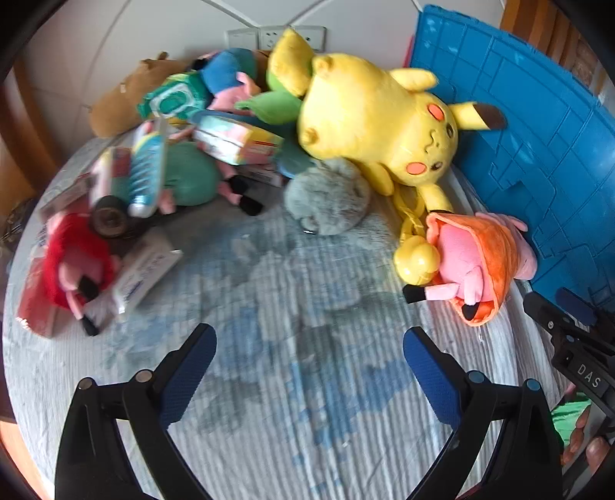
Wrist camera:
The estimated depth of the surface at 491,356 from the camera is 8.4 inches.
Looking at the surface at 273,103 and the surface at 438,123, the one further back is the surface at 273,103.
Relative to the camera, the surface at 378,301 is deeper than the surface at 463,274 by 1.6 inches.
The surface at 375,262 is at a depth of 10.5 inches.
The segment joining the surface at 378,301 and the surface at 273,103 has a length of 11.9 inches.
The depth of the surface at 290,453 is 6.6 inches.
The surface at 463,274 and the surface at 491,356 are 5.1 inches apart.
